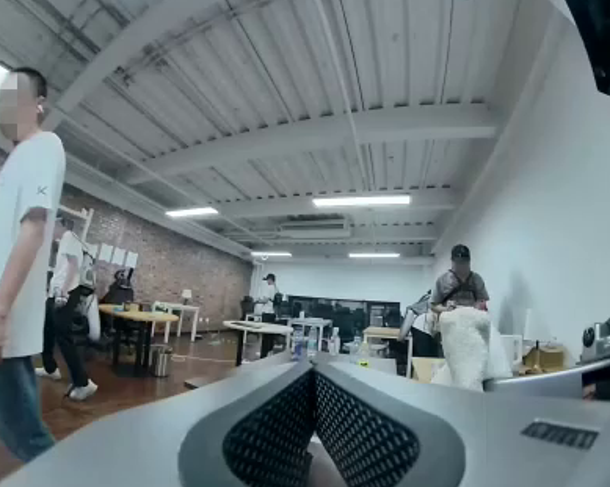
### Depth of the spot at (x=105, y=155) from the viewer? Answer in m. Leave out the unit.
3.05

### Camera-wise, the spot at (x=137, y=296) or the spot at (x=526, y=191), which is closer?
spot at (x=526, y=191)

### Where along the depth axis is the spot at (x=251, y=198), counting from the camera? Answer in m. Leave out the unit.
4.40

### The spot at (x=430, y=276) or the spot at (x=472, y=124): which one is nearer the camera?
spot at (x=472, y=124)

